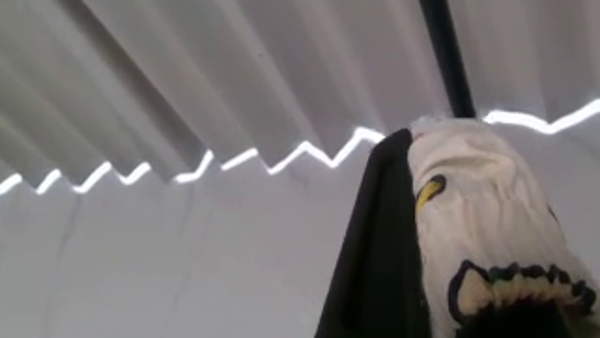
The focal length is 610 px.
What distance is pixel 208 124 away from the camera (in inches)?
67.05

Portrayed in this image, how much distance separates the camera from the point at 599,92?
133.9cm

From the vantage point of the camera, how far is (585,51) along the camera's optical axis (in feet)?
4.126

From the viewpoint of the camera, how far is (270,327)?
4.584ft

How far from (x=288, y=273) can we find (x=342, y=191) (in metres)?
0.250

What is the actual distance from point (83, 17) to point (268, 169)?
595mm

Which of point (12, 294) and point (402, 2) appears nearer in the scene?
point (402, 2)

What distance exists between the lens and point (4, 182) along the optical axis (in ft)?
6.988

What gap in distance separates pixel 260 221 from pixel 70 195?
70.4 centimetres

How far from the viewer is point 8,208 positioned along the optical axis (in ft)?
6.655

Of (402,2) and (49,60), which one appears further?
(49,60)

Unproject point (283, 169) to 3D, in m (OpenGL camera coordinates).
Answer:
(-0.043, -0.002, -1.663)

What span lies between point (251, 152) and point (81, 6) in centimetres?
57.6

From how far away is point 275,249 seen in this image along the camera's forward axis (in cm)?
152.2

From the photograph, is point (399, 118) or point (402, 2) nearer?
point (402, 2)

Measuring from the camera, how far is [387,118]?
155.9 centimetres

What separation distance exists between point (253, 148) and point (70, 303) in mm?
642

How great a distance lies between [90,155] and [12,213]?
329 millimetres

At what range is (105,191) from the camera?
1.900 meters

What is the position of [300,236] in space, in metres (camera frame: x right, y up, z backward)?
(0.002, -0.170, -1.518)

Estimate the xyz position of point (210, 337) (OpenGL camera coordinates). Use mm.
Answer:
(-208, -398, -1449)
